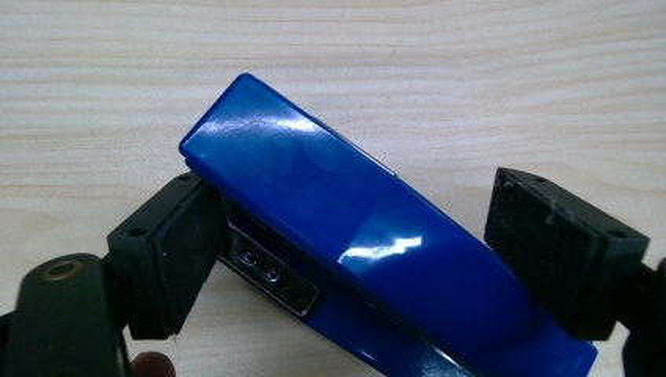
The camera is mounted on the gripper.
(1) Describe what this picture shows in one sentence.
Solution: A shiny blue stapler lies diagonally between the two black jaws of a gripper, above a light wood-grain surface.
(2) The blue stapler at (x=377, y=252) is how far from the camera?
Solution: Approximately 66 millimetres.
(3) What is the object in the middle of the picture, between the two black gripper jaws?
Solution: It is a glossy blue stapler.
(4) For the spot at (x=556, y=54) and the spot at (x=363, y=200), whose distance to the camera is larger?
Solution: The spot at (x=556, y=54).
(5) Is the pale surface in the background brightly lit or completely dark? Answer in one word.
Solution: Bright
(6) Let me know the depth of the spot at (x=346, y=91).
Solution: Approximately 137 millimetres.
